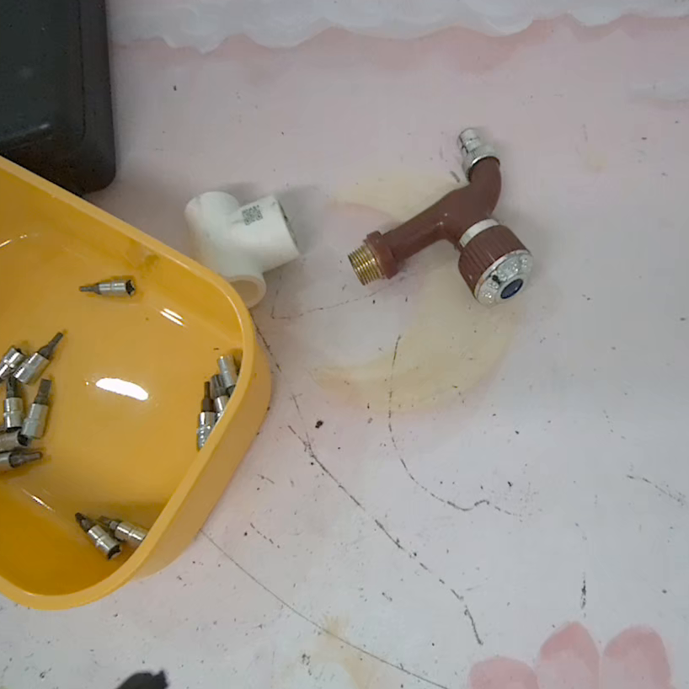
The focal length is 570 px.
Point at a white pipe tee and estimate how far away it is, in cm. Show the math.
Pixel: (244, 237)
Endpoints: (200, 195), (279, 266)
Span in the image = sqrt((279 - 200)^2 + (266 - 195)^2) = 106 px
True span ≈ 6.1 cm
Depth = focal length * true span / span in the image = 570 * 6.1 / 106 = 32.8 cm
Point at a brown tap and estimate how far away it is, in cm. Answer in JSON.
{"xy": [455, 232], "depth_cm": 33.3}
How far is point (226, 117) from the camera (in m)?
0.392
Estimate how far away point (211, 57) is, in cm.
40.7
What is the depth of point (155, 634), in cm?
30.2
